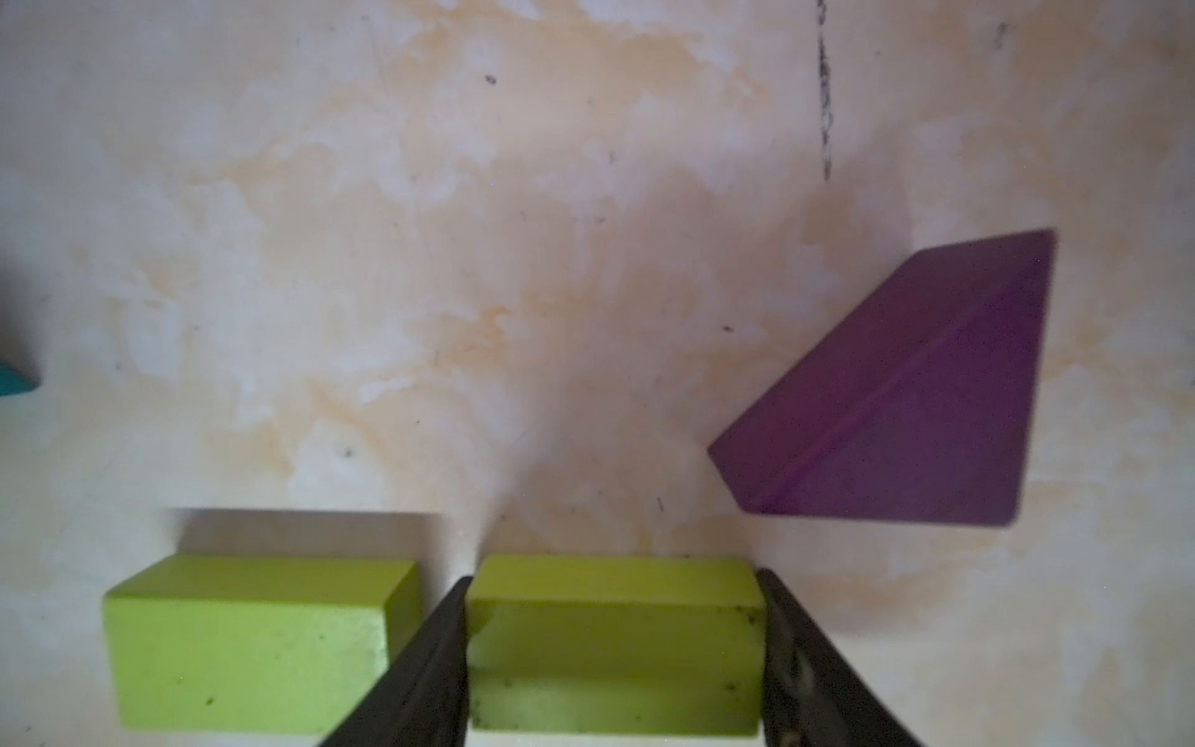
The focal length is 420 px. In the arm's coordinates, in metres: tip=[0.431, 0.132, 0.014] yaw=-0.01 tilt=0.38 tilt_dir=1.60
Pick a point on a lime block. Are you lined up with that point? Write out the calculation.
Lime block: pixel (615, 653)
Spot straight below the gripper: (602, 606)
Gap right in the image: about 0.003 m
Gap up in the image: about -0.001 m
Image right, in the arm's axes = (cos(yaw), sin(yaw)) = (cos(-0.01), sin(-0.01)) = (1.000, -0.010)
Image up, in the arm's axes = (-sin(yaw), cos(yaw)) = (0.010, 1.000)
Move = gap right * image right + gap up * image up = 0.003 * (1.000, -0.010) + (-0.001) * (0.010, 1.000) = (0.003, -0.001) m
Goal = tip + move = (0.431, 0.132) + (0.003, -0.001) = (0.434, 0.131) m
Distance to move = sqrt(0.003^2 + (-0.001)^2) = 0.003 m
Lined up (within 0.02 m)? 0.003 < 0.02, so yes
